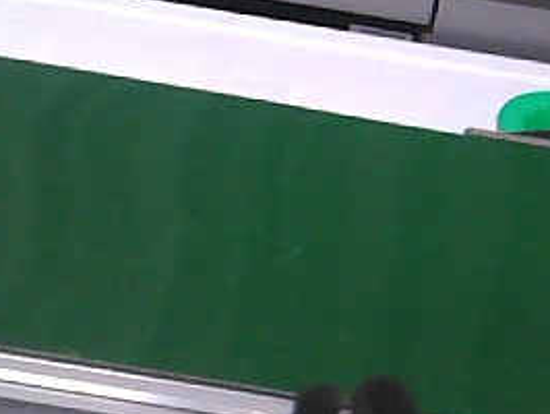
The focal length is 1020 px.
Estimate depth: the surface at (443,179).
Depth: 39.4 cm.
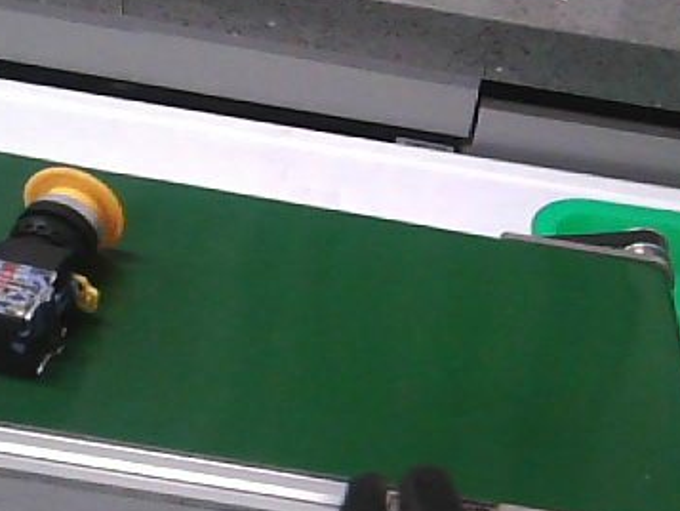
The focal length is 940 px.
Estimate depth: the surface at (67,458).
Depth: 31.1 cm.
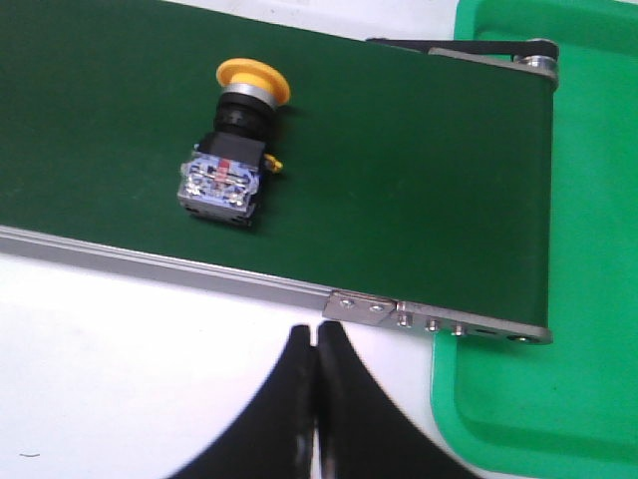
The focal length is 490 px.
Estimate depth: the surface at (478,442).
Depth: 26.5 cm.
